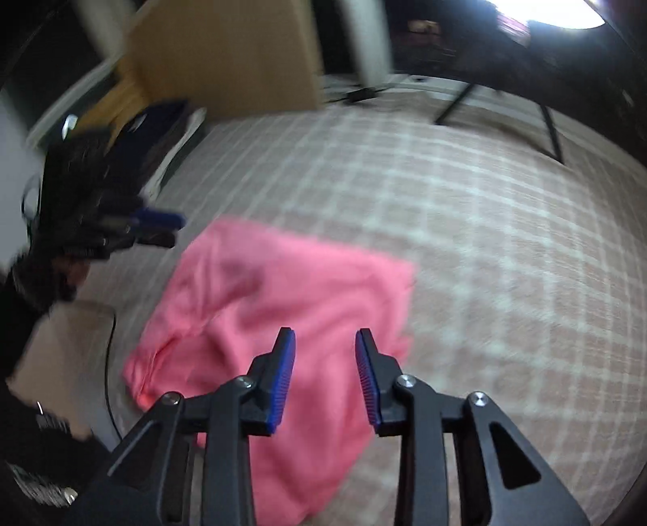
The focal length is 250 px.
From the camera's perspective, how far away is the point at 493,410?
5.5 cm

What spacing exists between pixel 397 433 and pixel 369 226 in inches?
7.36

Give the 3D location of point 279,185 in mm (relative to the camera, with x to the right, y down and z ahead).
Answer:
(-53, -101, 287)

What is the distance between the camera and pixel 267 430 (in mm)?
62

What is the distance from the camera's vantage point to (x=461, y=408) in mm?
64

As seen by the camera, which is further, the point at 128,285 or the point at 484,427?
the point at 128,285

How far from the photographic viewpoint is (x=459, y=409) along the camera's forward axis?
6.3 centimetres

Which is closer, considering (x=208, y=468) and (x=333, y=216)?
(x=208, y=468)

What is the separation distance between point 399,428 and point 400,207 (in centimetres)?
20.4

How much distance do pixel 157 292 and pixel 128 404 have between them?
0.14 meters

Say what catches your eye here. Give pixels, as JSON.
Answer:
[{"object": "checked cloth", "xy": [485, 227]}]

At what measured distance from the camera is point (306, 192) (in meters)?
0.27

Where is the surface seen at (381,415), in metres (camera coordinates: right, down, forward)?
(0.018, 0.043, 0.063)

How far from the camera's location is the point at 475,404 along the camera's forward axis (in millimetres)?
60

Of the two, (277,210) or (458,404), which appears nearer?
(458,404)

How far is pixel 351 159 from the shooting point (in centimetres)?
28.0

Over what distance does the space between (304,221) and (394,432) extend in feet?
0.70

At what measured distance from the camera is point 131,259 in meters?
0.31
